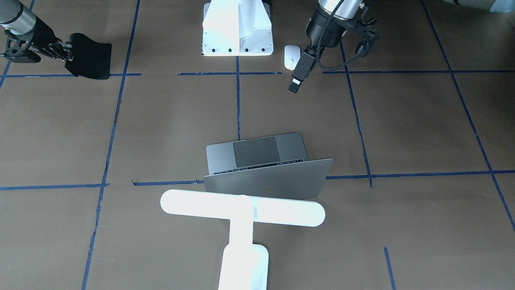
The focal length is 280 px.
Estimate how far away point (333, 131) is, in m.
0.92
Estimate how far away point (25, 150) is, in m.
0.84
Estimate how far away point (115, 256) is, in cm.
73.4
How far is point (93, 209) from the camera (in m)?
0.78
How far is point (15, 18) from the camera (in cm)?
68.0
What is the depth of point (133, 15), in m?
1.09
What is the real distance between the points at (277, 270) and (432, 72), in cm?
90.0
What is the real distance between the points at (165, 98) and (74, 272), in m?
0.56
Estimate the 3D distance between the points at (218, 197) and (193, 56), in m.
0.71
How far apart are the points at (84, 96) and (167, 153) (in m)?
0.36
